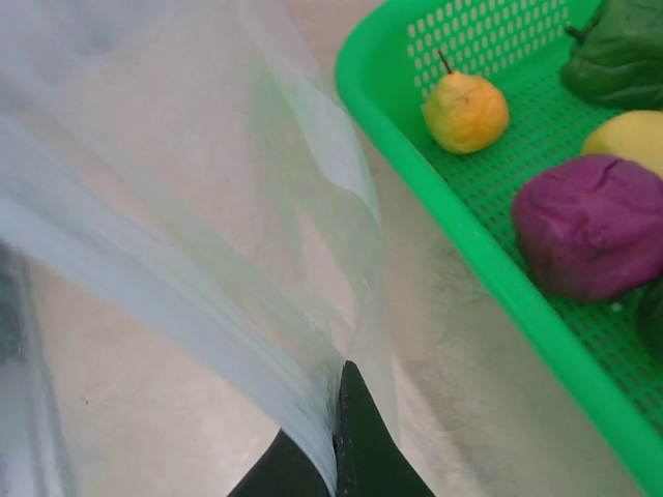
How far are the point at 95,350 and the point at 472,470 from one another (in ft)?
0.944

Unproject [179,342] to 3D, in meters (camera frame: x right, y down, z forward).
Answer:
(-0.110, 0.071, 0.300)

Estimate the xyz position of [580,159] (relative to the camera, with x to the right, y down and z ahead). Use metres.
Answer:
(0.133, -0.045, 0.214)

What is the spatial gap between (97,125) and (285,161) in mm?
245

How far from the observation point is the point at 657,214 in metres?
0.189

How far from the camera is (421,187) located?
0.651 ft

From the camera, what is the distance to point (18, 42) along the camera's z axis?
52.2cm

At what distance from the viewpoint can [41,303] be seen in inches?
14.29

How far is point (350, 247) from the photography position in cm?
30.1

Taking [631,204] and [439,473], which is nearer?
[631,204]

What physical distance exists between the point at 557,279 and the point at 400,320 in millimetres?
97

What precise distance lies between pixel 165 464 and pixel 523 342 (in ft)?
0.796

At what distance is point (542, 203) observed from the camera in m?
0.210

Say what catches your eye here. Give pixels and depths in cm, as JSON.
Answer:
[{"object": "zip-top bag", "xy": [207, 207], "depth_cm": 35.2}]

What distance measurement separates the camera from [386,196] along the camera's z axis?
1.034 ft

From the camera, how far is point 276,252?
31.7 cm

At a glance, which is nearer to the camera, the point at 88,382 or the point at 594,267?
the point at 594,267

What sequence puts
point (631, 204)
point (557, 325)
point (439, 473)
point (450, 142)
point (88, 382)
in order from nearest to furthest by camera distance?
point (557, 325) → point (631, 204) → point (439, 473) → point (450, 142) → point (88, 382)
